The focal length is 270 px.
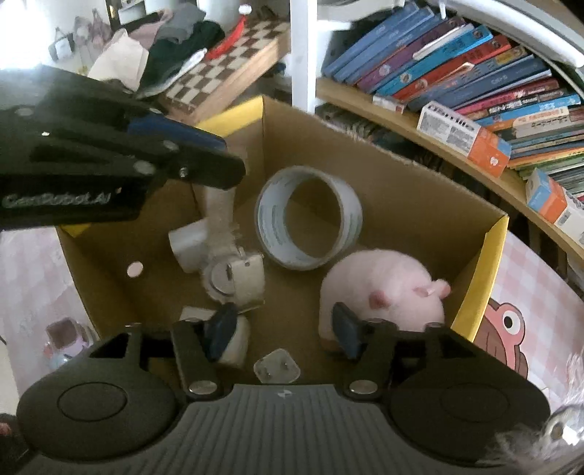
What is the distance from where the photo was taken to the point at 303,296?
9.20 inches

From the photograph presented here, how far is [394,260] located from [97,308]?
17.2 cm

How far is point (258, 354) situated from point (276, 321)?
0.104 ft

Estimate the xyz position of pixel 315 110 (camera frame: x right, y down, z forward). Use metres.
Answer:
(0.061, -0.241, 0.452)

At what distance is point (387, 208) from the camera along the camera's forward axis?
0.686 feet

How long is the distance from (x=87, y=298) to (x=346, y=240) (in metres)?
0.177

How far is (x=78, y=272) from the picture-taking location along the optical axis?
0.130 meters

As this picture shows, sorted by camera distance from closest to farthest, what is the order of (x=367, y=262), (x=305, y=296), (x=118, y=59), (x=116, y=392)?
(x=116, y=392), (x=367, y=262), (x=305, y=296), (x=118, y=59)

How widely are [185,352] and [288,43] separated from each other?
1.719 feet

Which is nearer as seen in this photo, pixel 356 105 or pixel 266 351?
pixel 266 351

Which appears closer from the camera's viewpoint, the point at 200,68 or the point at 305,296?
the point at 305,296

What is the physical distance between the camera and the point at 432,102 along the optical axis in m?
0.328

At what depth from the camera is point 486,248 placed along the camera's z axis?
0.138 metres

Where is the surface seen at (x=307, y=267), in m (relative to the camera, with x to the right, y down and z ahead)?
(0.021, 0.019, 0.214)

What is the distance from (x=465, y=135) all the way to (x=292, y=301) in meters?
0.316

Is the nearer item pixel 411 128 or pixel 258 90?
pixel 411 128

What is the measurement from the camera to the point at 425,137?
332mm

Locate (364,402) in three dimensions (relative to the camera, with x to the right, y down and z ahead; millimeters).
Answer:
(18, 35, 51)

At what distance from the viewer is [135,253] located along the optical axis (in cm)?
22.2

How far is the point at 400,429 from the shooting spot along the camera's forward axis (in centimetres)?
4.0

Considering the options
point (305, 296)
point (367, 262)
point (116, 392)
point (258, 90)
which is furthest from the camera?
point (258, 90)

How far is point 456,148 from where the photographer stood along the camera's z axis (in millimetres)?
310

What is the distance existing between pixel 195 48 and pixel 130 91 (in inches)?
7.06
